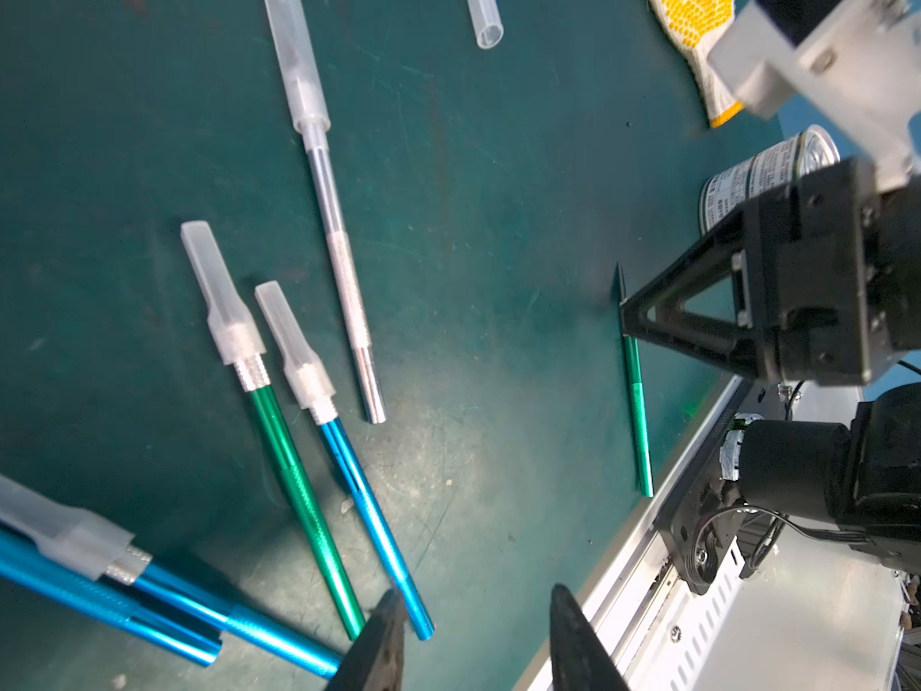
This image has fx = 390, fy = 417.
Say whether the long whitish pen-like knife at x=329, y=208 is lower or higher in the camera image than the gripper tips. higher
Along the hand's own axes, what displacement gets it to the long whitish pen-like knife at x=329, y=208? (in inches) left by 2.1 in / up by 2.9 in / forward by 3.4 in
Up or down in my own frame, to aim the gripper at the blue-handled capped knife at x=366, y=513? down
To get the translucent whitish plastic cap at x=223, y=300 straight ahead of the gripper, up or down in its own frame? up
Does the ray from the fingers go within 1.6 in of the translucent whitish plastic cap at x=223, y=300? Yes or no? no
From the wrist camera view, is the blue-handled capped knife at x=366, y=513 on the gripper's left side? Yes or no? yes
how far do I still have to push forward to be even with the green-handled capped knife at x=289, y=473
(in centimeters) 3.9 cm
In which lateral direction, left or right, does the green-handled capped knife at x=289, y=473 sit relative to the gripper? left
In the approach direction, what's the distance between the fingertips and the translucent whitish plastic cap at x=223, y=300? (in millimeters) 54 mm
